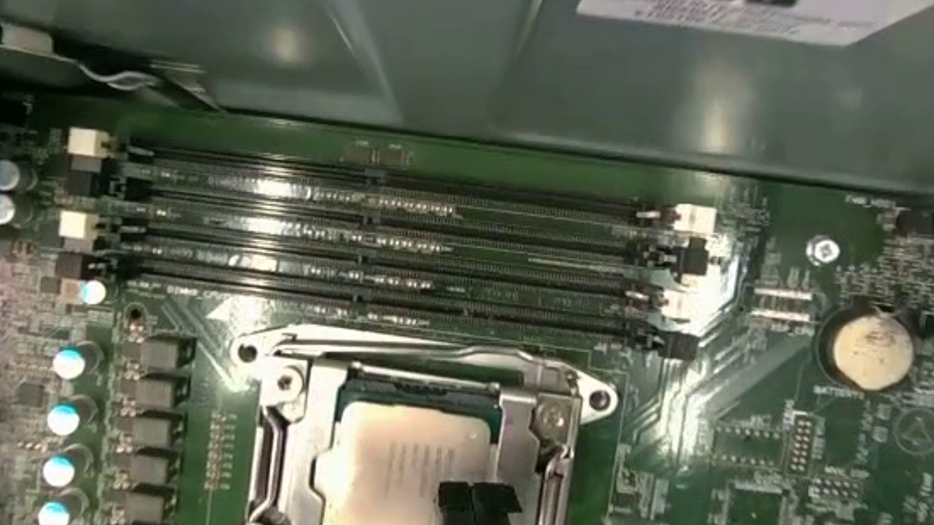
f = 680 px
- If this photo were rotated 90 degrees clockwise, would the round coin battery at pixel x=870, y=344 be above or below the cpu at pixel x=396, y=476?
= below
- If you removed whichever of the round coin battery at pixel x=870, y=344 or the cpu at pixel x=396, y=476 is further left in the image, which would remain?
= the round coin battery
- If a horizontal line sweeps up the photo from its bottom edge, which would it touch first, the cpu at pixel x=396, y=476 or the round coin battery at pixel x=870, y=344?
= the cpu
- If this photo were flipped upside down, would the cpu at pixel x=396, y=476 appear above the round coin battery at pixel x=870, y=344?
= yes
